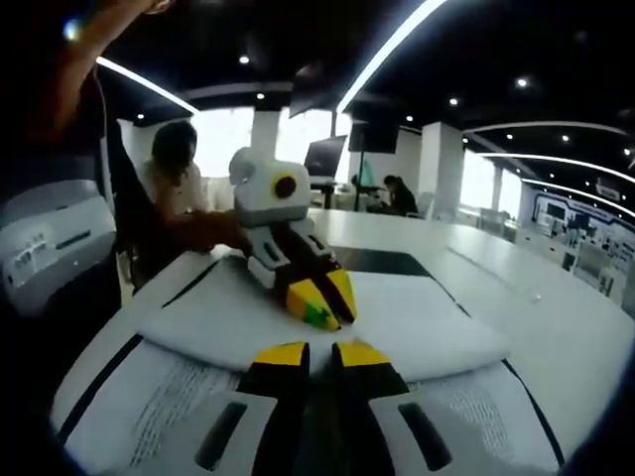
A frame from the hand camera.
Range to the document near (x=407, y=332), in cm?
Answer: 16 cm
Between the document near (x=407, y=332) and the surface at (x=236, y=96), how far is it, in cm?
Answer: 499 cm
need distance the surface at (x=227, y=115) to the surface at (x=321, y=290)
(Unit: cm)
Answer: 516 cm
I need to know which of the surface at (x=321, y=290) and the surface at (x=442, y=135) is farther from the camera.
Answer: the surface at (x=442, y=135)
